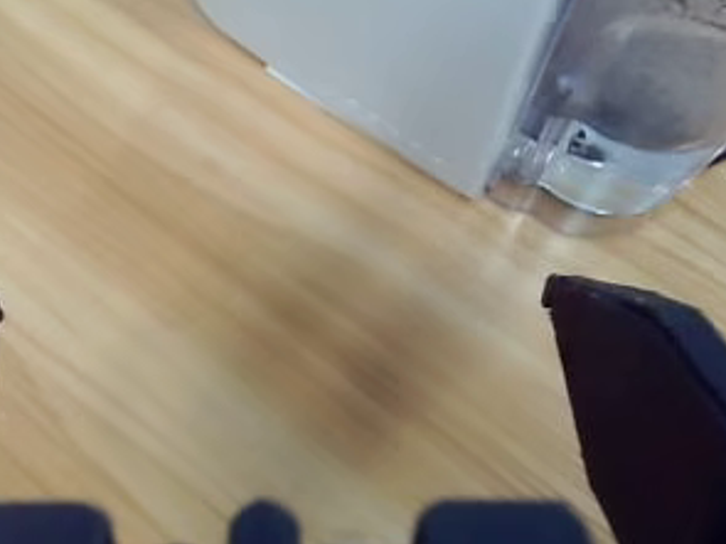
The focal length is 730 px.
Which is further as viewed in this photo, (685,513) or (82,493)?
(82,493)

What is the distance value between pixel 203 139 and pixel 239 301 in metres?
0.09

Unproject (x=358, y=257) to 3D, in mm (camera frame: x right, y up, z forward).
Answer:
(-3, 7, 342)

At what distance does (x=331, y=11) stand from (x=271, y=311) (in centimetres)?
12.8

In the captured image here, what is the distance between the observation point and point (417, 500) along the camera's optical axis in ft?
1.00

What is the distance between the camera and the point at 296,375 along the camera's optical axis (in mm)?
322

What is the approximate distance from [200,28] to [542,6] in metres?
0.21

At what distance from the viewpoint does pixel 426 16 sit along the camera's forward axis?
26.3cm

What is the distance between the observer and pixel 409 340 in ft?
1.08

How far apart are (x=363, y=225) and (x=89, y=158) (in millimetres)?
141

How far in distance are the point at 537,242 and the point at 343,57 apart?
11.9 centimetres

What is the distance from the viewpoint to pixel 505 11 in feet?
0.78

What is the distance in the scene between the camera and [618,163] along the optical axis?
0.29m

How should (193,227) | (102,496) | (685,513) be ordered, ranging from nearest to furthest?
(685,513)
(102,496)
(193,227)

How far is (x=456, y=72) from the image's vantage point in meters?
0.28

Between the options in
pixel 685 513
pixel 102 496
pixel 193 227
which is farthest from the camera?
pixel 193 227

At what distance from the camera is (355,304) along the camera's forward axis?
334 millimetres

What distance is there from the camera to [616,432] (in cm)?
10.4

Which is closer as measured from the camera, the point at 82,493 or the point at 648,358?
the point at 648,358

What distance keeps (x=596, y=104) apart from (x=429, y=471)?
0.508 feet

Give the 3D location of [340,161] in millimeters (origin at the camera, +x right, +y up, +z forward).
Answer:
(-11, 53, 359)

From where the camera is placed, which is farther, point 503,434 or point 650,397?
point 503,434

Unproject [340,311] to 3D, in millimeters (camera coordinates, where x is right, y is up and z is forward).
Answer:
(-10, -18, 332)
